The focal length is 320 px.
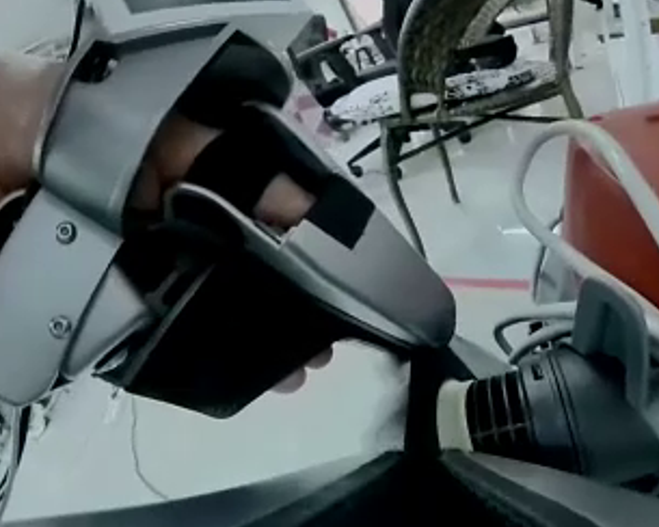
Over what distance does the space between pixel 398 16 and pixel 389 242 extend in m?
1.412

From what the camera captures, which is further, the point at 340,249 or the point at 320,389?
the point at 320,389

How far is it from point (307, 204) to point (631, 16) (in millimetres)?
511

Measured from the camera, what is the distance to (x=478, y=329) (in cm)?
57.1

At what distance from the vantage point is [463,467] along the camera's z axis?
0.079 meters

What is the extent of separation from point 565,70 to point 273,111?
0.585m

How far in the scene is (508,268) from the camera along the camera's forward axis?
0.643 m

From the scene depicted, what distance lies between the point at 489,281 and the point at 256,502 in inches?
26.85

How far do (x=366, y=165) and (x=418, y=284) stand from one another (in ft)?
5.597

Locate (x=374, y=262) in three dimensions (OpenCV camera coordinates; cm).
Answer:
(1.4, 0.0, 10.4)

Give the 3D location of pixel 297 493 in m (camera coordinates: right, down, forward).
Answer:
(-0.012, 0.058, 0.075)

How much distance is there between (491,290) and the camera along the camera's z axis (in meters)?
0.626

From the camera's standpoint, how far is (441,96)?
0.477 m

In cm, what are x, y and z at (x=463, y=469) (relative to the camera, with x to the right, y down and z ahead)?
(3.5, 6.0, 7.7)

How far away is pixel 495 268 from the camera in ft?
2.180

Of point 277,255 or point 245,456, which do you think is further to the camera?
point 245,456

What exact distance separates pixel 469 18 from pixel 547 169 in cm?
69.5

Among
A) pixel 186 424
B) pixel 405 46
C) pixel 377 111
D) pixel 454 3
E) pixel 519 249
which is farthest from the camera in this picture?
pixel 186 424

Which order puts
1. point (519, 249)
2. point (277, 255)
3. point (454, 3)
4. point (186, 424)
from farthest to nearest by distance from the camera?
point (186, 424)
point (519, 249)
point (454, 3)
point (277, 255)

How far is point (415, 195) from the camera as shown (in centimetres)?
117.4

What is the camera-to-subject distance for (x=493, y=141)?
1210mm

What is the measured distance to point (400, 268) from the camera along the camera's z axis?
0.351 ft

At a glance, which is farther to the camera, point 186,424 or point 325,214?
point 186,424
